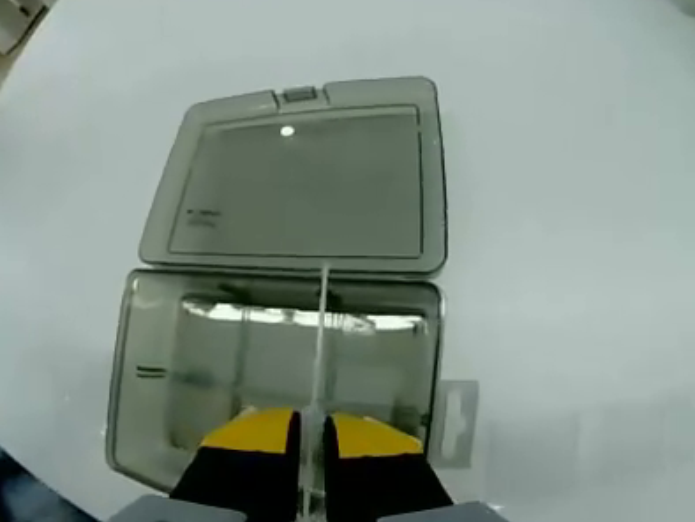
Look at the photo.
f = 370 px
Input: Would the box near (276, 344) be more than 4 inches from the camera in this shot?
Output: yep
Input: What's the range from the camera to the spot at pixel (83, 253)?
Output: around 9.9 inches
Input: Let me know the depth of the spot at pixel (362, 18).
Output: around 10.1 inches
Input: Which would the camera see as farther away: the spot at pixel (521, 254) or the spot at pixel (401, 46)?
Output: the spot at pixel (401, 46)
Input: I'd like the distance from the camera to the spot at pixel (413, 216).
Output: around 6.9 inches
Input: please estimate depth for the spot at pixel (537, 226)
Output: around 7.4 inches
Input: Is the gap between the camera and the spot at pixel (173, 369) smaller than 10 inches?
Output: yep
